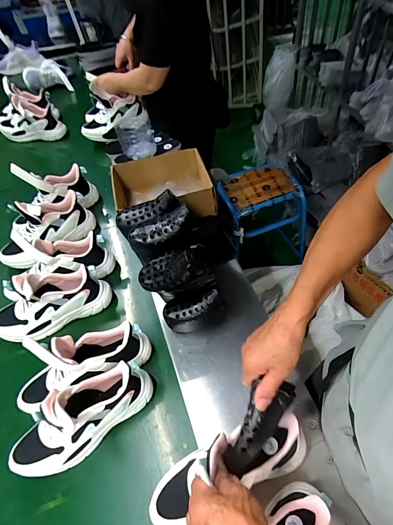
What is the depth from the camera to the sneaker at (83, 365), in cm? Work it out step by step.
Edges: (16, 405), (151, 343)
Real size across the view ≈ 28.9 cm
Size in the image = √((151 - 16)² + (405 - 343)²) = 149 px
Focal length ≈ 290 px
Depth = focal length × real size / size in the image = 290 × 28.9 / 149 = 56.2 cm
